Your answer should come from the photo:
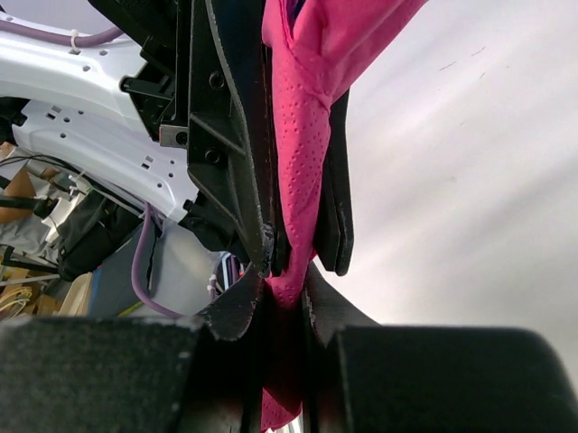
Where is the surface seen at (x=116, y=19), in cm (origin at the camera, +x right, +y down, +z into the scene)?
(-10.5, -11.9, 21.2)

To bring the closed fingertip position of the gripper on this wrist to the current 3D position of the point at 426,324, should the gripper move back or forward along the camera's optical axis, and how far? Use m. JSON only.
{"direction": "forward", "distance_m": 0.181}

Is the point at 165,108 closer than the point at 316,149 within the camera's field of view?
No

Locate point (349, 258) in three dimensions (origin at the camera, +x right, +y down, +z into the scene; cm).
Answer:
(1.6, 1.1, 9.6)

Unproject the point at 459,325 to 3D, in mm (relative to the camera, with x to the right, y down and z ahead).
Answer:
(149, 97, 310)

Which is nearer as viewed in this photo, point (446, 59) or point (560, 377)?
point (560, 377)

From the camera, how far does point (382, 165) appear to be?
1.567ft

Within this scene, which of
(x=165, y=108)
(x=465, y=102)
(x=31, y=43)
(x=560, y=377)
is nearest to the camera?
(x=560, y=377)

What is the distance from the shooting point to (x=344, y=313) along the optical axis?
82mm

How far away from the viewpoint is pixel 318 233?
0.327ft

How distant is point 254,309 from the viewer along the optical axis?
0.276 ft

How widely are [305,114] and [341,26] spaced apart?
0.02 metres

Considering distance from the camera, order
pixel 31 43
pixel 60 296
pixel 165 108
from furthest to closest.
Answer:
pixel 60 296 → pixel 31 43 → pixel 165 108

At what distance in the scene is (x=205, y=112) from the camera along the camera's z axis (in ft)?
0.46

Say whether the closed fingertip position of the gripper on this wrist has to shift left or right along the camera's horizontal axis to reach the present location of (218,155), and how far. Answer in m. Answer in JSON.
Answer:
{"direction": "left", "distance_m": 0.027}

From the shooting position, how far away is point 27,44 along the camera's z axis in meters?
0.28

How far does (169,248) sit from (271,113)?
680 mm

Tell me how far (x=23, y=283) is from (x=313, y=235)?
3.55 metres

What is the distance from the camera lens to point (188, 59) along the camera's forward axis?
15.3 centimetres

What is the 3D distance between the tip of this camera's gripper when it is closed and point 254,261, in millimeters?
50

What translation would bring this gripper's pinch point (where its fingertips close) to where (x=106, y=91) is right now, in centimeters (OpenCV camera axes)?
(-13.9, -11.4, 12.0)

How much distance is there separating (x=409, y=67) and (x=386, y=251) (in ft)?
1.07

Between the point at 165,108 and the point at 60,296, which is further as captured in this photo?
the point at 60,296

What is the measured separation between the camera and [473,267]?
331 mm

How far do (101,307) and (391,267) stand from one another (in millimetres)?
618

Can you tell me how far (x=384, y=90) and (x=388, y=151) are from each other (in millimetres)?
138

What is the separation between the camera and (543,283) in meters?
0.29
